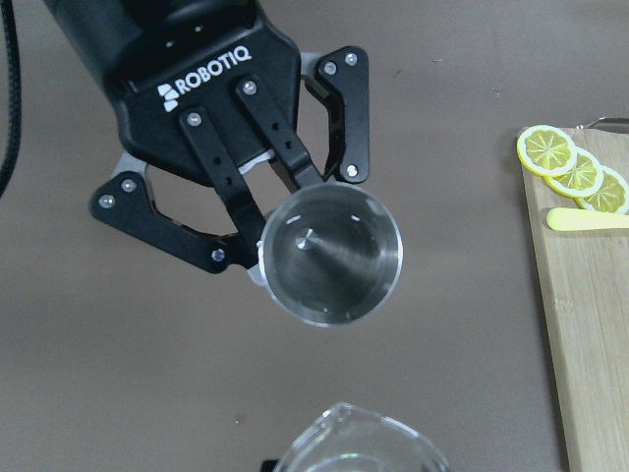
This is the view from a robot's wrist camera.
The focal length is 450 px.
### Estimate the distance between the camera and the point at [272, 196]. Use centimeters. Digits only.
44.8

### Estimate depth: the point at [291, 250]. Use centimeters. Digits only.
18.0

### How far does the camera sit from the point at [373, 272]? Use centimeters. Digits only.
16.2

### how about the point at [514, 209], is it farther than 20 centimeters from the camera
Yep

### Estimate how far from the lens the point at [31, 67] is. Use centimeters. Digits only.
47.9

